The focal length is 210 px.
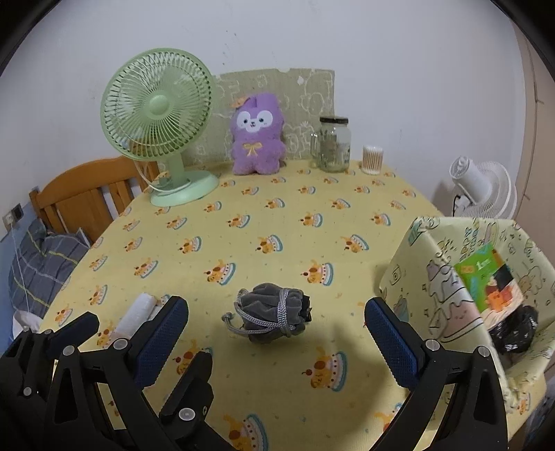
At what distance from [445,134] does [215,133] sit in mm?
774

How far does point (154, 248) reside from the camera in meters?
0.294

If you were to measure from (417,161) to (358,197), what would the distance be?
1.370 feet

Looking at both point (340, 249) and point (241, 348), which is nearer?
point (241, 348)

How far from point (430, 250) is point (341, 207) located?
0.252 metres

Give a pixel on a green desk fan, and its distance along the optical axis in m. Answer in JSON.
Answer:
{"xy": [160, 128], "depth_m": 0.289}

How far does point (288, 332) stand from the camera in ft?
0.541

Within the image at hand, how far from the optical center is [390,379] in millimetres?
132

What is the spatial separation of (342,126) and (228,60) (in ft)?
1.179

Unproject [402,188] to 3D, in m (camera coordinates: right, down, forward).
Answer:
(0.296, -0.115, 0.427)

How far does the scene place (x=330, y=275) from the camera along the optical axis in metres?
0.236

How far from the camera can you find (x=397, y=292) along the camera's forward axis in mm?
162

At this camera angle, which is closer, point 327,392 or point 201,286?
point 327,392

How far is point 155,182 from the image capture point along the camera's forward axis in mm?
548

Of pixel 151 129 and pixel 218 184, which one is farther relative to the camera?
pixel 218 184

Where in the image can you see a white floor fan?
[482, 187]

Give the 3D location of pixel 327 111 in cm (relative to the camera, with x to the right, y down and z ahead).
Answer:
(14.5, -35.5, 51.4)

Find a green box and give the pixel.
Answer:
[486, 277]

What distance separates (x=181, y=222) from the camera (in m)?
0.352

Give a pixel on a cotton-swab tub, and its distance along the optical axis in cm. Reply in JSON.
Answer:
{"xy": [372, 159], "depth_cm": 48.0}

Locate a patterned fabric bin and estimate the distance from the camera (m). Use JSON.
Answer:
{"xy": [437, 277], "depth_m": 0.107}

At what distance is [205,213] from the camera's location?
0.370 metres

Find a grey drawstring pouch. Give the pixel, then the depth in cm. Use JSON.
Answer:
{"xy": [273, 317], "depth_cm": 16.4}
